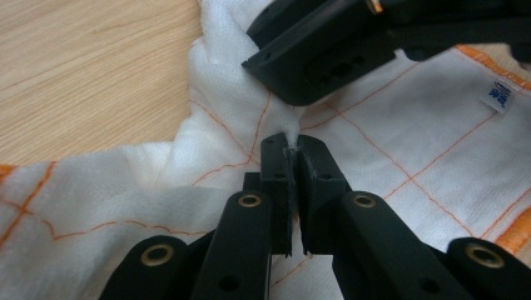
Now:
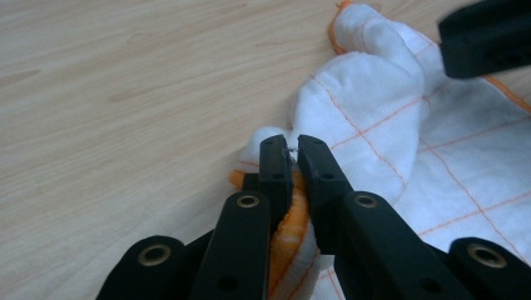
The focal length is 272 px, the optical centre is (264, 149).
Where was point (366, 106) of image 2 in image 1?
[207, 92]
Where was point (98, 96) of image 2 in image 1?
out of view
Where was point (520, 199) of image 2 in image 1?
[431, 172]
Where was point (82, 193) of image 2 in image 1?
out of view
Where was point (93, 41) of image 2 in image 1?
out of view
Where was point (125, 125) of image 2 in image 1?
out of view
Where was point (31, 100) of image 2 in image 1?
out of view
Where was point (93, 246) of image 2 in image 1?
out of view
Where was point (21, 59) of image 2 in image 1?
out of view
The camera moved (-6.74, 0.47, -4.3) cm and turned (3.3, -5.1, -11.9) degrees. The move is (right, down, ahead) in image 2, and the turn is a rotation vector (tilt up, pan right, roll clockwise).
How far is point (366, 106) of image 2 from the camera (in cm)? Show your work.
In image 1: (207, 92)
Lens distortion: small
Without the rotation = (207, 92) rotated by (-3.3, 5.1, 11.9) degrees = (243, 101)
Disparity in x = 243 − 366 = -123 px
Pixels from centre = 243 − 264 = -21 px
Depth = (focal length × move right − pixels from centre × move ahead) / disparity = (272 × (-6.74) − (-21) × (-4.3)) / (-123) = (-1833.28 − 90.3) / (-123) = -1923.58 / (-123) = 15.6 cm
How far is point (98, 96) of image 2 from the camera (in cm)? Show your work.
In image 1: out of view, so can't triangulate
Depth ≈ 18.2 cm
